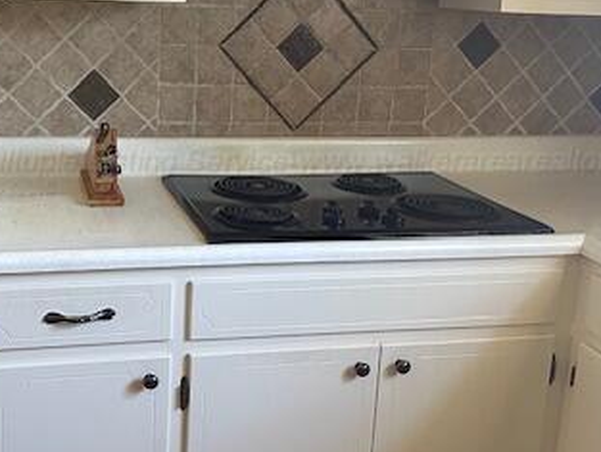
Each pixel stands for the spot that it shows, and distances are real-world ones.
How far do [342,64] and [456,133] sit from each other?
0.39 m

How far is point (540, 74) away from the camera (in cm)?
256

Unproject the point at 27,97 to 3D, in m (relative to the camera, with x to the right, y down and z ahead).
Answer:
(-0.68, -0.32, 2.11)

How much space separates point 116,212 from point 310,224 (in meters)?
0.43

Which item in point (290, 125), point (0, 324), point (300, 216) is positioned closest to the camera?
point (0, 324)

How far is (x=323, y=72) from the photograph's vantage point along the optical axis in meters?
2.35

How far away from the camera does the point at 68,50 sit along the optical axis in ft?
6.93

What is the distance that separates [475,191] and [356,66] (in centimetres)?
45

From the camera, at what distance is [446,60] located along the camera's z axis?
2.46 metres

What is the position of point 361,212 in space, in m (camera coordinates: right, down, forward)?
(0.14, -0.03, 2.03)

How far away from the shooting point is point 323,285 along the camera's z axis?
1864 mm

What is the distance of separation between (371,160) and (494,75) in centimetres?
42

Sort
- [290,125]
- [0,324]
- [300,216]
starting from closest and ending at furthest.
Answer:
[0,324] → [300,216] → [290,125]

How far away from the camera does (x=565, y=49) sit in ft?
8.40

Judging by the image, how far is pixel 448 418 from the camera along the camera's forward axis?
2.05m

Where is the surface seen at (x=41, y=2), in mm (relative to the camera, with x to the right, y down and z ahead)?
(-629, -542, 2056)

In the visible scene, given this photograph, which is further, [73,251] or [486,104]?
[486,104]

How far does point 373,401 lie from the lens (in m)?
1.97

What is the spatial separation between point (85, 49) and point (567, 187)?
1.33 meters

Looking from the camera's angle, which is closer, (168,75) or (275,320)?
(275,320)

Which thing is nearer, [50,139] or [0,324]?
[0,324]

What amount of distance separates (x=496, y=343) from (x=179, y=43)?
1.04m

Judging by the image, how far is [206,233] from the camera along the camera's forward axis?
1.79m
